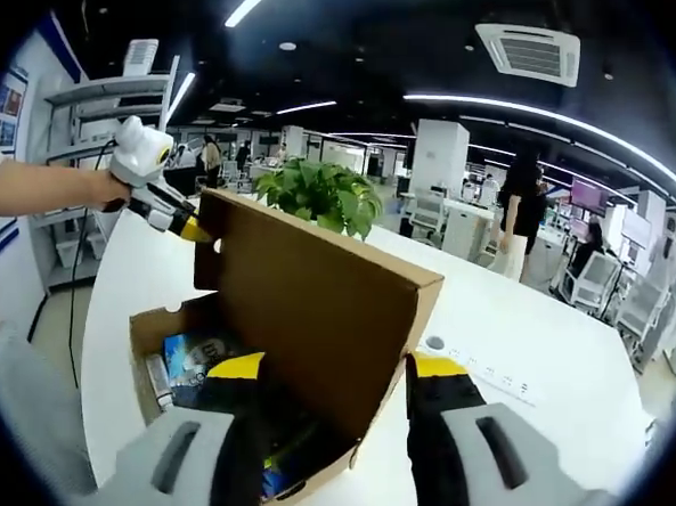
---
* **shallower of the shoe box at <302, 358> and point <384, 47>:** The shoe box at <302, 358>.
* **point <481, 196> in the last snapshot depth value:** 4.64 metres.
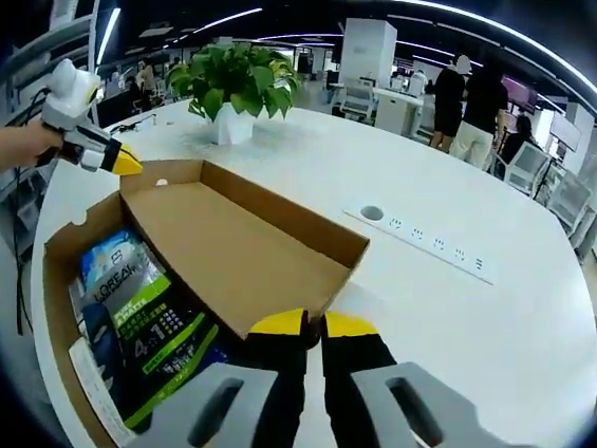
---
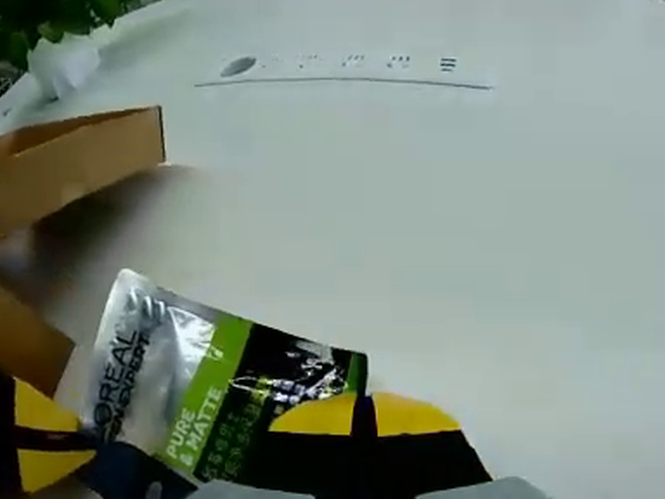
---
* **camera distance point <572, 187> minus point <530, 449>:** 0.06 metres.
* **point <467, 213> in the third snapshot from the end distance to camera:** 2.65 metres.
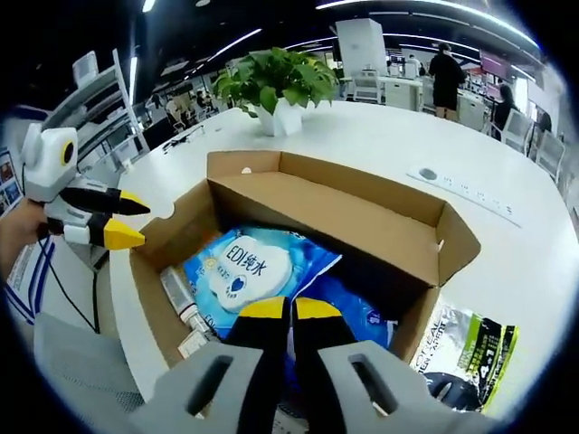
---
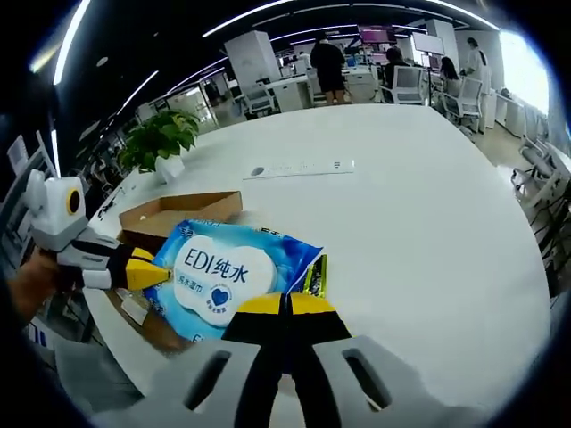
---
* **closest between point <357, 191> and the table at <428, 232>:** The table at <428, 232>.
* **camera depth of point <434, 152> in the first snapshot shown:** 4.83 metres.
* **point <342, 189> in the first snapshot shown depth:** 0.63 metres.
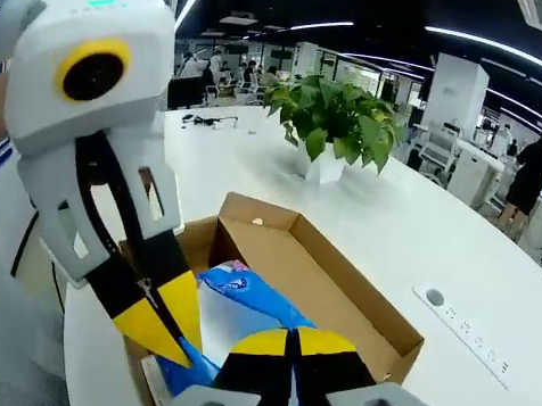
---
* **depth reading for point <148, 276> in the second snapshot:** 0.17 metres.
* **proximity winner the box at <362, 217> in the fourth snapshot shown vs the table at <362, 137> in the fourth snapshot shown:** The box.
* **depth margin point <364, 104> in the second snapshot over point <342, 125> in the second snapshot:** 1.83 metres.
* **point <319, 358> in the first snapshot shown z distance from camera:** 0.18 metres.
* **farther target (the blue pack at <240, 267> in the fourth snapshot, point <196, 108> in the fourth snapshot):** Point <196, 108> in the fourth snapshot.
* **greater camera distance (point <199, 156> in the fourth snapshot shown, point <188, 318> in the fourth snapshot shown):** Point <199, 156> in the fourth snapshot shown.
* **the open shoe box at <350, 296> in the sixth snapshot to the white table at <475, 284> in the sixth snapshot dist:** 0.34 metres.
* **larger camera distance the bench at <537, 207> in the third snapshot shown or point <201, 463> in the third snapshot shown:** The bench at <537, 207> in the third snapshot shown.
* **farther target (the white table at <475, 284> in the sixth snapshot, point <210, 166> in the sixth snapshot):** Point <210, 166> in the sixth snapshot.
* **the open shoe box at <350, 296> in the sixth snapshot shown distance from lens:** 0.32 metres.
